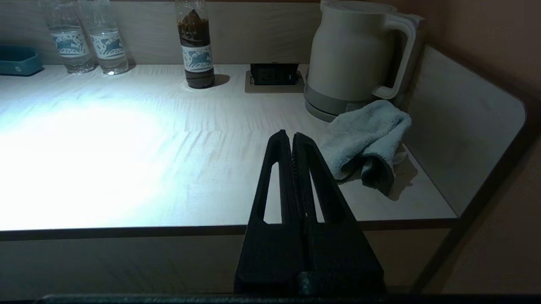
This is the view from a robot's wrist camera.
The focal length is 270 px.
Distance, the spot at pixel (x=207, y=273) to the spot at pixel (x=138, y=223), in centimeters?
I get 12.2 centimeters.
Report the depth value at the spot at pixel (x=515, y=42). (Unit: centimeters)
Somewhere near 27.8 centimeters.
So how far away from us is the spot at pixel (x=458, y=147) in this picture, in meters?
Roughly 0.335 meters from the viewpoint.
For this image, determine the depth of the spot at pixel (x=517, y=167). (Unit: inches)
I'd estimate 11.0 inches.
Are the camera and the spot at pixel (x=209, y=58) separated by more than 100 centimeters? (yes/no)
No.
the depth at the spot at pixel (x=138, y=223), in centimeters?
Looks like 32.3 centimeters.
